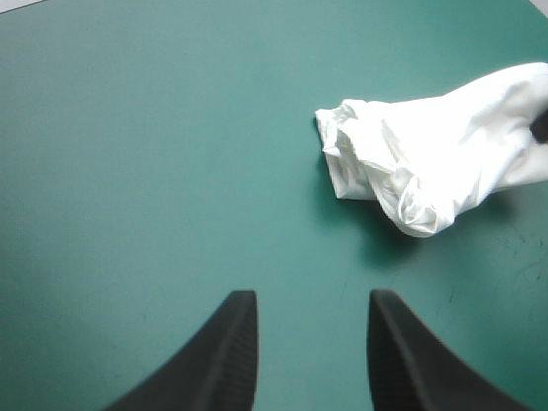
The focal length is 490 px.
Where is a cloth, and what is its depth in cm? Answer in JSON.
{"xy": [429, 156], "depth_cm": 48.0}
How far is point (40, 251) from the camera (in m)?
0.43
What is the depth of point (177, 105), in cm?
52.4
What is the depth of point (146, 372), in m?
0.40
